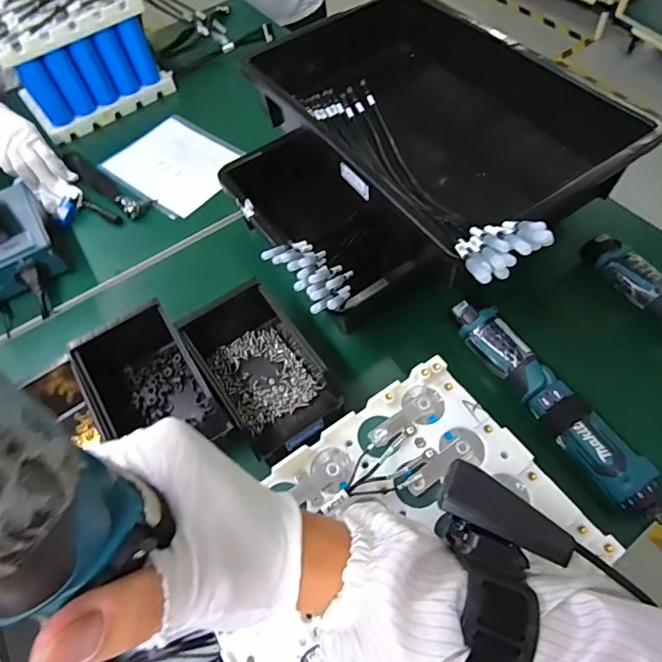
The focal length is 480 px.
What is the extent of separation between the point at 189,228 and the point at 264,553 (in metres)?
0.566

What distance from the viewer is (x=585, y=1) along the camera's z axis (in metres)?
2.034

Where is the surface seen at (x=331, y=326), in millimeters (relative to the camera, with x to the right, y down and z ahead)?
(0, -5, 576)

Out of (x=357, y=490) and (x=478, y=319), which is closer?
(x=357, y=490)

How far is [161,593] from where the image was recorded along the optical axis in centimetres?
15.0

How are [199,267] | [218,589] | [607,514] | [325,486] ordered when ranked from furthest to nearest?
[199,267]
[607,514]
[325,486]
[218,589]

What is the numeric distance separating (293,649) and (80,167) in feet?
2.438

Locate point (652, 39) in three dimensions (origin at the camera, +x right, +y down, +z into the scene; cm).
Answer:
(130.1, -117.9, 189.8)

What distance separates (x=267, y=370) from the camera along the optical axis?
54.7 cm

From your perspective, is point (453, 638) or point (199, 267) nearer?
point (453, 638)

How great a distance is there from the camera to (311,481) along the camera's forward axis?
34.1cm

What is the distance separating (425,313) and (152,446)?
404 millimetres

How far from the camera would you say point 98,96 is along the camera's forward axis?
0.803 meters

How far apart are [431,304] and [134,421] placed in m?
0.351

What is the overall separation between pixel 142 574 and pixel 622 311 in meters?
0.576

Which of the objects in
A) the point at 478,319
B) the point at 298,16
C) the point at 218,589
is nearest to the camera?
the point at 218,589

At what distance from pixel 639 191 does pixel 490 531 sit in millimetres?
1893

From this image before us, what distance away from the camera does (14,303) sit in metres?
0.623

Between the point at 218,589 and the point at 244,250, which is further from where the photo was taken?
the point at 244,250

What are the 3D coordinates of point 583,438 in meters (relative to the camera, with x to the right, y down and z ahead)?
(0.237, 0.100, 0.444)

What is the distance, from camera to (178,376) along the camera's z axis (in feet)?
1.797

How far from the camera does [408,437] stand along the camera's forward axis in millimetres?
350

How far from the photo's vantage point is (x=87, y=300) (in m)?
0.621
